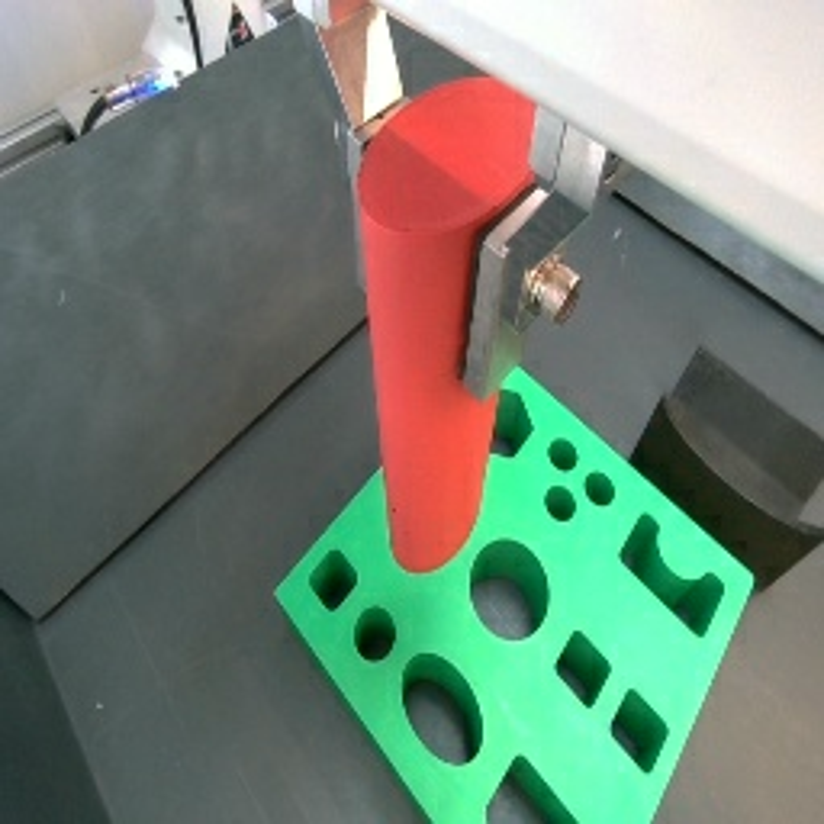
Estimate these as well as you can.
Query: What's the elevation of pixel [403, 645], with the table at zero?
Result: 5.0 centimetres
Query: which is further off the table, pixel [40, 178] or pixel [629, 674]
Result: pixel [40, 178]
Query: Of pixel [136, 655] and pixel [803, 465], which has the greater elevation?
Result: pixel [803, 465]
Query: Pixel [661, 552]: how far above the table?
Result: 5.0 centimetres
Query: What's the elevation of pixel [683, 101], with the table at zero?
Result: 33.5 centimetres
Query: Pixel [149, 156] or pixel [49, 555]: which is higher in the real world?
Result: pixel [149, 156]
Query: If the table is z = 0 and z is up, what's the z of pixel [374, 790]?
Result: 0.0 centimetres
